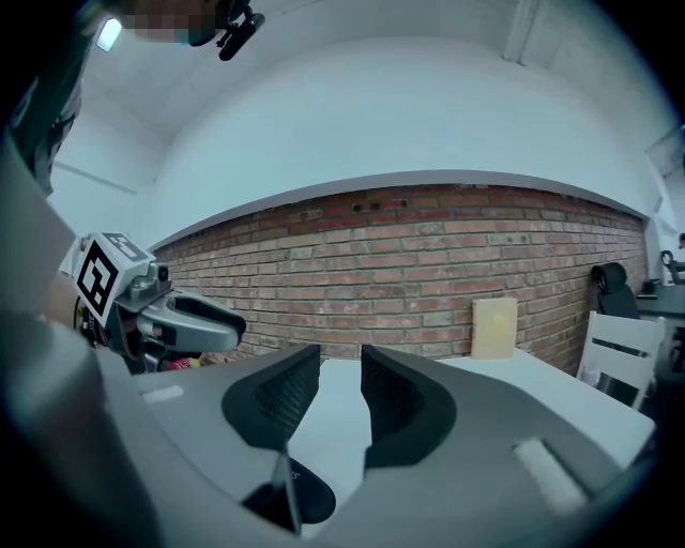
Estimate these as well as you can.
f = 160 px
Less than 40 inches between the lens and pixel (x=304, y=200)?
yes

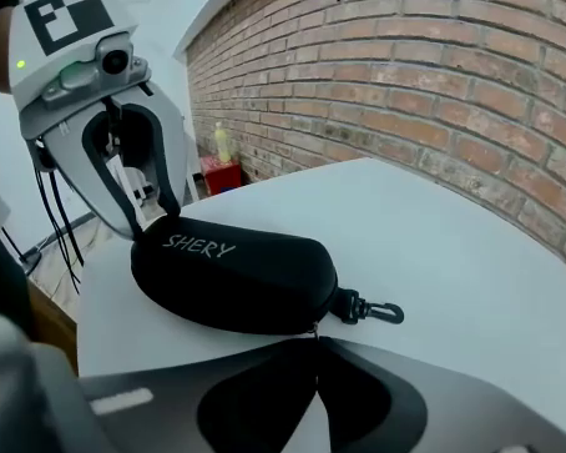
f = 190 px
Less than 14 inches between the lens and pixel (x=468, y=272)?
yes

